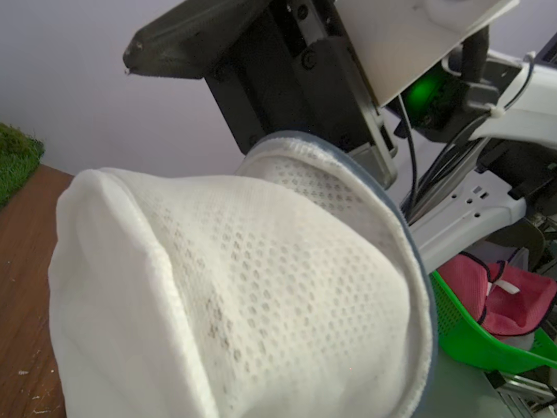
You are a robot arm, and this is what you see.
- sensor-to-spot at pixel (401,238) distance (centimeters): 12.0
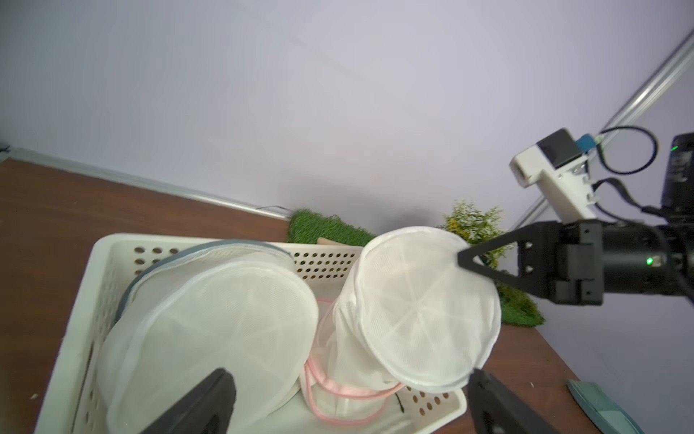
- sensor-to-spot at pixel (248,68) distance (centimeters): 39.4
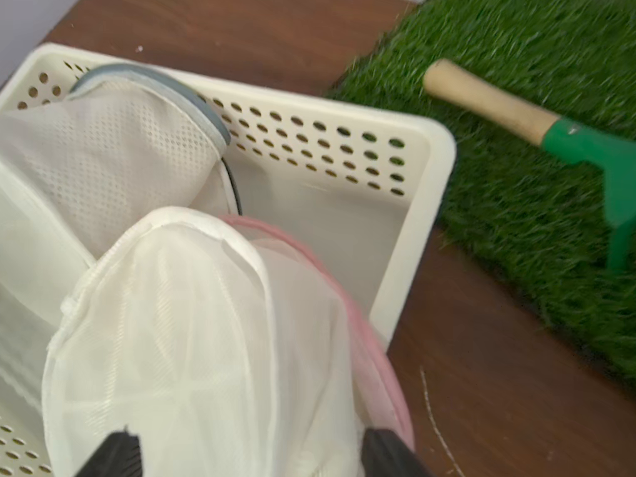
- sensor-to-spot at pixel (146,454) distance (centimeters): 17.5
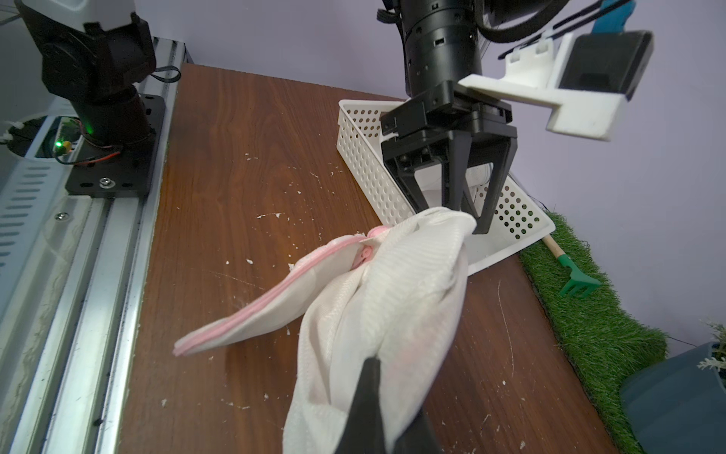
- sensor-to-spot at pixel (219,48) distance (centimeters): 55.7
